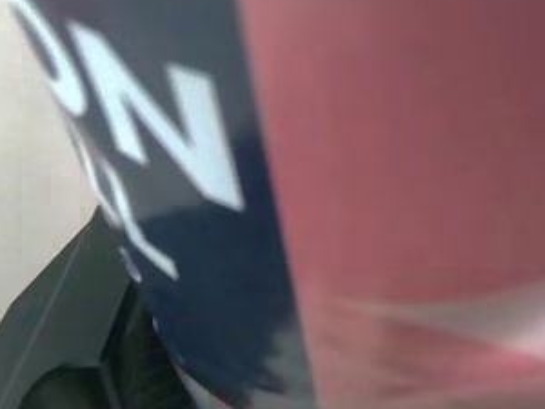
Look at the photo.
What's the as-the-crow-flies distance from the tube at pixel (x=518, y=100) to the surface at (x=278, y=117)?
Answer: 1.6 centimetres.
Depth reading at the surface at (x=20, y=173)?
1) 23.8 centimetres
2) 42.8 centimetres
3) 7.4 centimetres
4) 13.3 centimetres
Answer: 4) 13.3 centimetres
Note to self: check how much farther the surface at (x=151, y=357) is from the camera than the surface at (x=278, y=117).
1) 21.8 centimetres
2) 2.3 centimetres
3) 4.8 centimetres
4) 10.3 centimetres
Answer: 2) 2.3 centimetres
